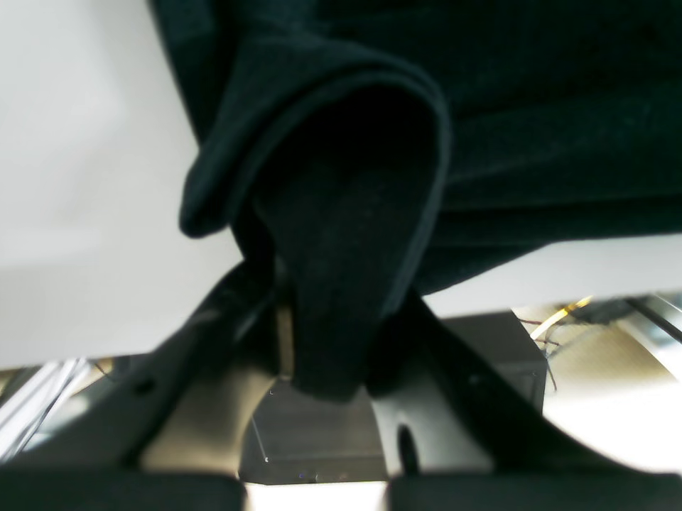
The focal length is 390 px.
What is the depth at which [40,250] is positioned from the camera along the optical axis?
0.458 ft

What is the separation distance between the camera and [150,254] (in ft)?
0.448

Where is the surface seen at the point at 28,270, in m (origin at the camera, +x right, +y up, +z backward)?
(-0.123, -0.006, -0.144)

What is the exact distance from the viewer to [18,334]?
0.524 feet

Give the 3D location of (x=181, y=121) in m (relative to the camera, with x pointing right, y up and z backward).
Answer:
(-0.049, 0.041, -0.115)

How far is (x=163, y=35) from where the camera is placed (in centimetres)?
10.4

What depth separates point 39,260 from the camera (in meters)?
0.141

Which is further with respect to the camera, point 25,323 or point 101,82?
point 25,323

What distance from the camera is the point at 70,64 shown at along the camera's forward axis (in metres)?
0.110

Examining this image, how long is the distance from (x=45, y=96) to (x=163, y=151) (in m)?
0.040

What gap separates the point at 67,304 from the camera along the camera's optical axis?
0.150 m

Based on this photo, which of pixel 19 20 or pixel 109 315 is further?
pixel 109 315

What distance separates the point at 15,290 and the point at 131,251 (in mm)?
60

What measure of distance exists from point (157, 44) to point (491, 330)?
0.539 metres

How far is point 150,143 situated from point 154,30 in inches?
1.25

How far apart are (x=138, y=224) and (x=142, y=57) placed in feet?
0.177

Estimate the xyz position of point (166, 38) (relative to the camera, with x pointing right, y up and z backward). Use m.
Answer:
(-0.048, 0.060, -0.104)

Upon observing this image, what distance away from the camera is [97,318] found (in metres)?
0.151

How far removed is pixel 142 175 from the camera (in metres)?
0.124

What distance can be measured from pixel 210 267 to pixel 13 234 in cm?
7.7
